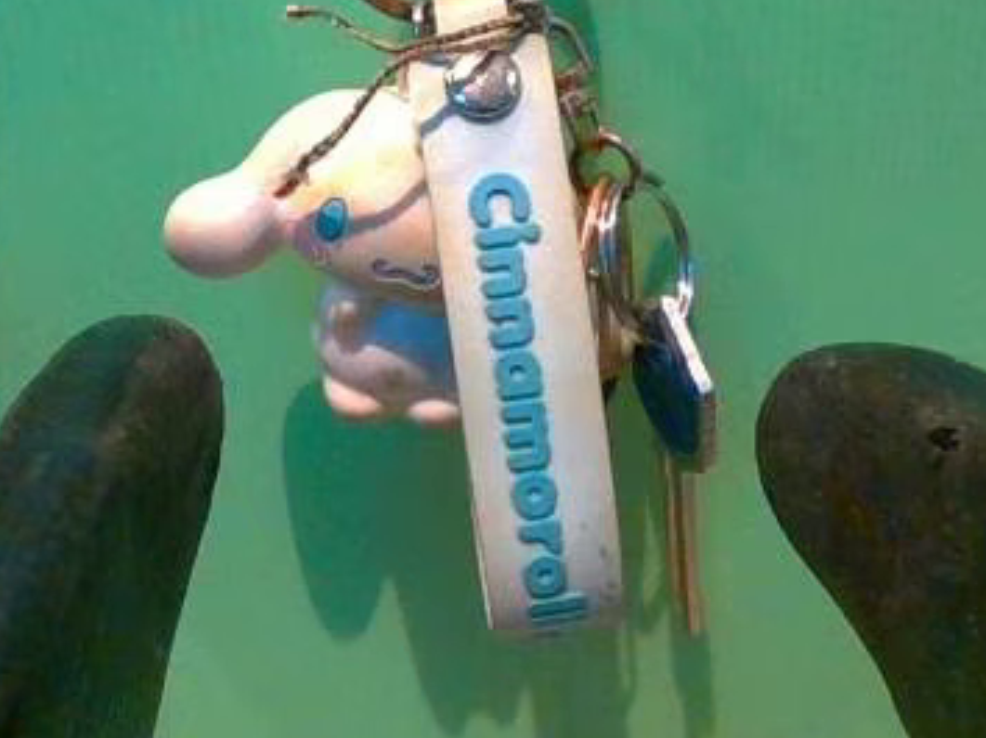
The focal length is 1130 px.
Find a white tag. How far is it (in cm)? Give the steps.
Position in the image: (497, 171)
Opposite edges: (485, 110), (564, 624)
Size in pixels = √((564 − 485)² + (624 − 110)²) = 520 px
Real size ≈ 4.9 cm
Depth = focal length × real size ÷ size in pixels = 1130 × 4.9 ÷ 520 = 10.6 cm
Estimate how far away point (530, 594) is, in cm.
10.6
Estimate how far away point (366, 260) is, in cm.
11.0
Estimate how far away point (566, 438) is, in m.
0.106
